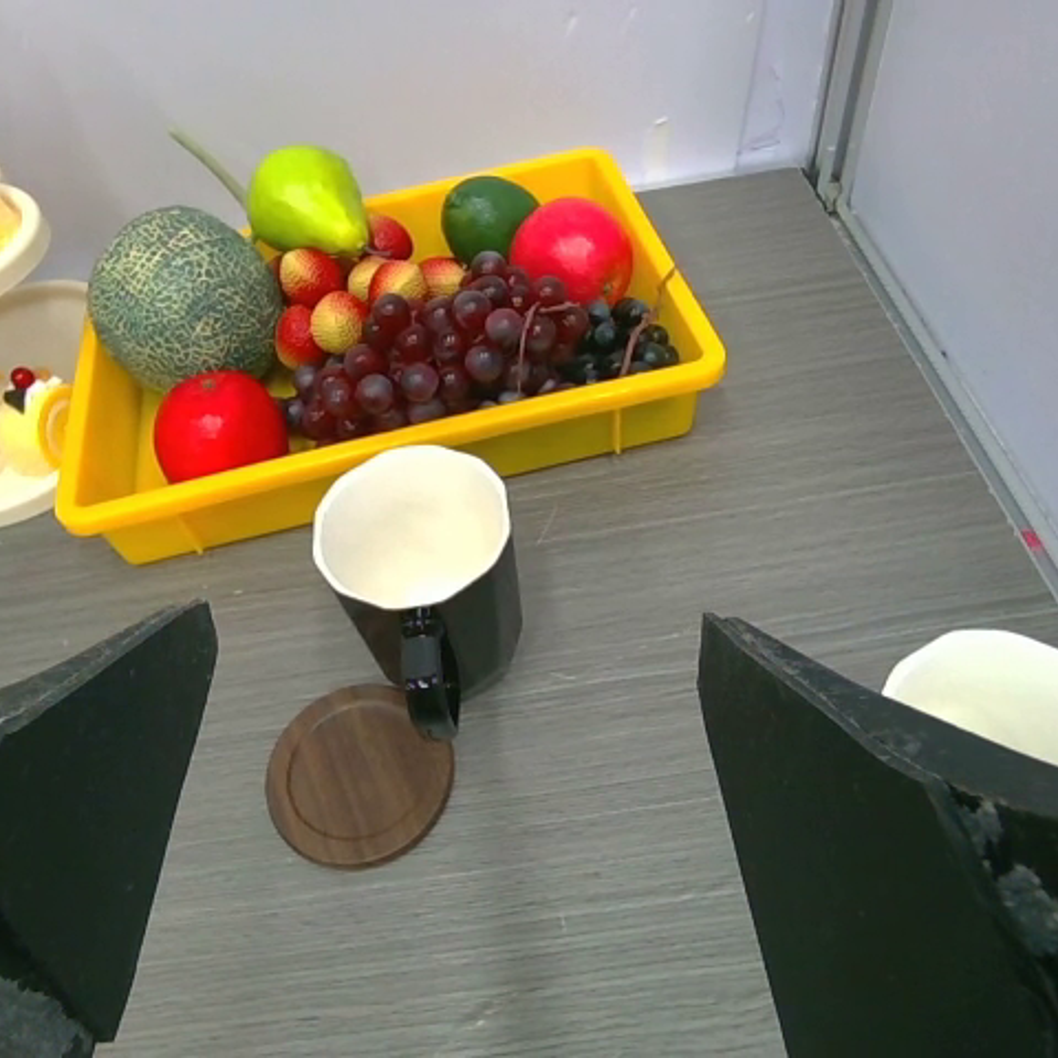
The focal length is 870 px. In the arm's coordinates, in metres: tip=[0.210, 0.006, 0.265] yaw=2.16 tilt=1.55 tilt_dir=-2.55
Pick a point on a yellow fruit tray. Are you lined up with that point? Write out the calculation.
Yellow fruit tray: pixel (554, 430)
Where the gripper would land, going straight down: (565, 967)
Error right in the image ≈ 0.014 m
Error up in the image ≈ 0.264 m
Image right, in the arm's axes = (cos(yaw), sin(yaw)) = (cos(2.16), sin(2.16)) = (-0.556, 0.831)
Image up, in the arm's axes = (-sin(yaw), cos(yaw)) = (-0.831, -0.556)
Move = error right × image right + error up × image up = 0.014 × (-0.556, 0.831) + 0.264 × (-0.831, -0.556) = (-0.227, -0.135) m
Target = tip + move = (0.210, 0.006) + (-0.227, -0.135) = (-0.017, -0.129) m
Distance to move = √((-0.227)² + (-0.135)²) = 0.264 m
Lined up (within 0.02 m)? 0.264 ≥ 0.02, so no
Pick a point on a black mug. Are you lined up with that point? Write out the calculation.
Black mug: pixel (411, 541)
Where the gripper would land, going straight down: (565, 967)
Error right in the image ≈ -0.050 m
Error up in the image ≈ 0.155 m
Image right, in the arm's axes = (cos(yaw), sin(yaw)) = (cos(2.16), sin(2.16)) = (-0.556, 0.831)
Image up, in the arm's axes = (-sin(yaw), cos(yaw)) = (-0.831, -0.556)
Move = error right × image right + error up × image up = -0.050 × (-0.556, 0.831) + 0.155 × (-0.831, -0.556) = (-0.101, -0.128) m
Target = tip + move = (0.210, 0.006) + (-0.101, -0.128) = (0.109, -0.122) m
Distance to move = √((-0.101)² + (-0.128)²) = 0.163 m
Lined up (within 0.02 m)? 0.163 ≥ 0.02, so no
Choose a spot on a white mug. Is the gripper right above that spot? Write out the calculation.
White mug: pixel (1008, 688)
Where the gripper would land, going straight down: (565, 967)
Error right in the image ≈ 0.161 m
Error up in the image ≈ 0.061 m
Image right, in the arm's axes = (cos(yaw), sin(yaw)) = (cos(2.16), sin(2.16)) = (-0.556, 0.831)
Image up, in the arm's axes = (-sin(yaw), cos(yaw)) = (-0.831, -0.556)
Move = error right × image right + error up × image up = 0.161 × (-0.556, 0.831) + 0.061 × (-0.831, -0.556) = (-0.140, 0.100) m
Target = tip + move = (0.210, 0.006) + (-0.140, 0.100) = (0.070, 0.106) m
Distance to move = √((-0.140)² + 0.100²) = 0.172 m
Lined up (within 0.02 m)? 0.172 ≥ 0.02, so no
